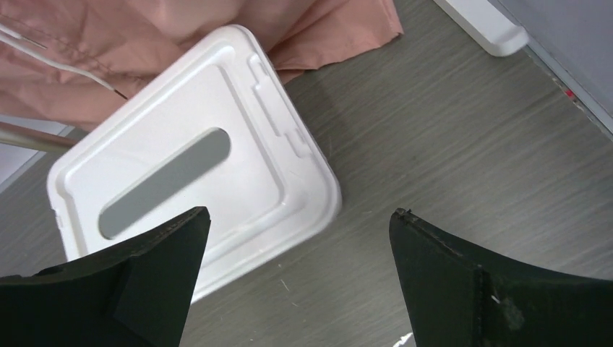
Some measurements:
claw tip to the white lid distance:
16 cm.
